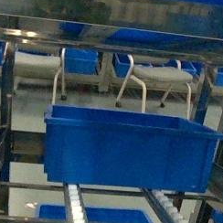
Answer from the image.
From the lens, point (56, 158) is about 0.934 m away.
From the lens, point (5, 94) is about 1.142 m away.
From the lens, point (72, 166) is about 0.944 m away.
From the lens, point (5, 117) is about 1.143 m away.
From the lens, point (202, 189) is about 1.004 m away.
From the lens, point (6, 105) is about 1.145 m away.
